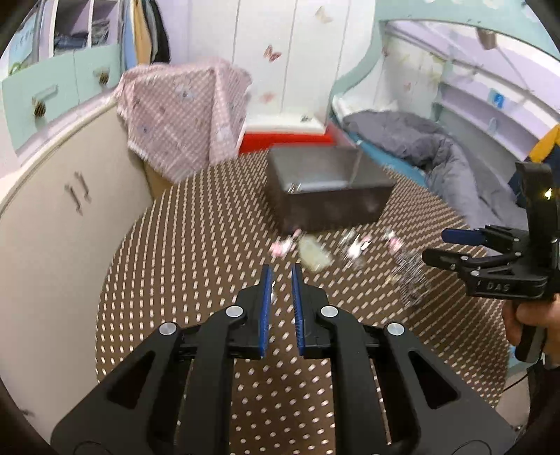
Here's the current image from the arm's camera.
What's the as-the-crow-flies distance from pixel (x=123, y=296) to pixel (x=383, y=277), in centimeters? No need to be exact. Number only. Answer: 28
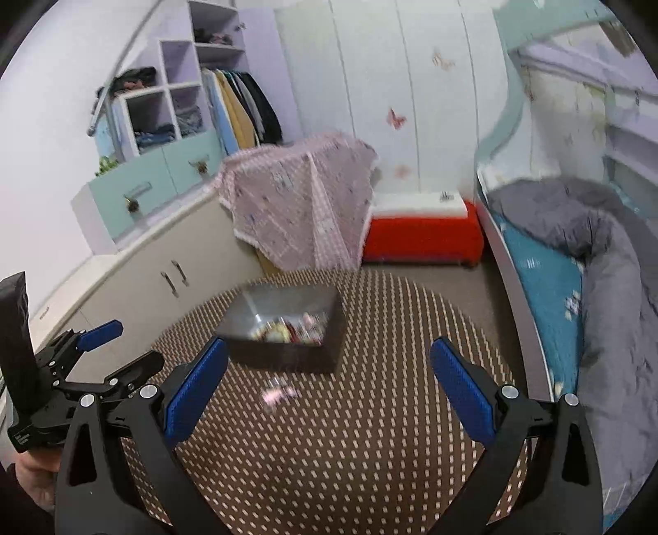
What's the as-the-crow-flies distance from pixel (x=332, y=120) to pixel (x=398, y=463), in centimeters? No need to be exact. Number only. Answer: 167
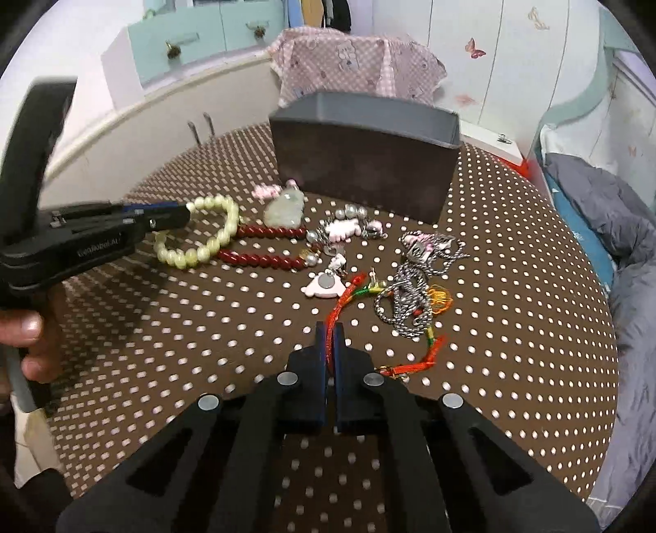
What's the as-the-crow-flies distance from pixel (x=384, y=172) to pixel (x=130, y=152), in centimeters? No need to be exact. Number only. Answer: 72
